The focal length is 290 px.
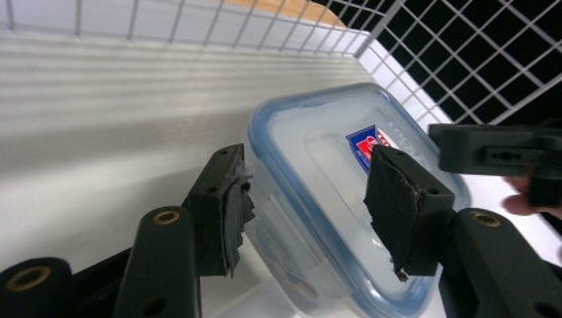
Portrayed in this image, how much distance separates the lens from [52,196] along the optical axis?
0.335 ft

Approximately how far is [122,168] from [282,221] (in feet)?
0.250

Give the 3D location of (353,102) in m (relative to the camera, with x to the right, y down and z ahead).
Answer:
(0.037, -0.028, 0.146)

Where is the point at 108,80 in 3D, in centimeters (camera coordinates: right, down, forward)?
(-8.7, -4.0, 14.4)

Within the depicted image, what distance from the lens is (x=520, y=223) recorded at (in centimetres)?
33.7

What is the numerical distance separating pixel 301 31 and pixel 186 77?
0.517 ft

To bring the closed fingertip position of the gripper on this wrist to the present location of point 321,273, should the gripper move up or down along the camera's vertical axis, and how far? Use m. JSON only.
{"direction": "down", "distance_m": 0.028}

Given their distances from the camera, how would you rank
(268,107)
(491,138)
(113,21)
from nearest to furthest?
(268,107) → (491,138) → (113,21)

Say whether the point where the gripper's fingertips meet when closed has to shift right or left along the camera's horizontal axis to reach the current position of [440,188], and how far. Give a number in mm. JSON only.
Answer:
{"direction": "right", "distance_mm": 27}

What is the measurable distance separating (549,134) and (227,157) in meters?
0.162

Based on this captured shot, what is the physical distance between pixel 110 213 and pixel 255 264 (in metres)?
0.062

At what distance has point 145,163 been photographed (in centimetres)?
12.8

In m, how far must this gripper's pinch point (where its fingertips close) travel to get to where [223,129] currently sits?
0.071

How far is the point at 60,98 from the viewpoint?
12.5 centimetres

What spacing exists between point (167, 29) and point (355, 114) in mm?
137

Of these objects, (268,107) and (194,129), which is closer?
(268,107)

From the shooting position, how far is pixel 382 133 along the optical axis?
14.6cm

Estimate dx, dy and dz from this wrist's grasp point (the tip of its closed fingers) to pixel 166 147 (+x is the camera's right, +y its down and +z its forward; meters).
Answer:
(-0.065, -0.012, 0.026)

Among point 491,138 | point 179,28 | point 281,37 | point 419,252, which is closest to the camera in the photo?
point 419,252

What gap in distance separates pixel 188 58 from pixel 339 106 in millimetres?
108

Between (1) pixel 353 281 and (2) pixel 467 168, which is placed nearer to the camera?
(1) pixel 353 281

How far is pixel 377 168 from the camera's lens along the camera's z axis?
0.088 m

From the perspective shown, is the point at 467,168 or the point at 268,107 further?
the point at 467,168

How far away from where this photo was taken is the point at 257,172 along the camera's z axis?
0.298ft

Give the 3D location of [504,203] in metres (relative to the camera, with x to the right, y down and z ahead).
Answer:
(0.148, 0.030, 0.187)

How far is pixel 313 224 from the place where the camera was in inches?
3.19

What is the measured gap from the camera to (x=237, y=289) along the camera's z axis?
4.79 inches
